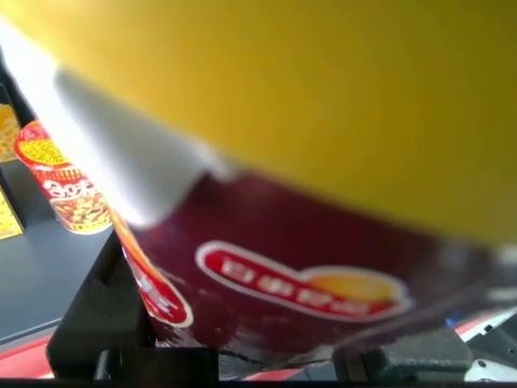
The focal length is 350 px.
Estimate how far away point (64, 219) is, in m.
0.34
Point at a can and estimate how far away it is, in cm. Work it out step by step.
Pixel: (73, 195)
Opposite edges: (18, 134), (100, 231)
Size in the image = √((100 - 18)² + (231 - 134)²) = 127 px
True size ≈ 11.6 cm
Depth = focal length · true size / size in the image = 350 · 11.6 / 127 = 32.0 cm
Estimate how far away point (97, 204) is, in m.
0.33
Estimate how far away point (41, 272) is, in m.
0.32
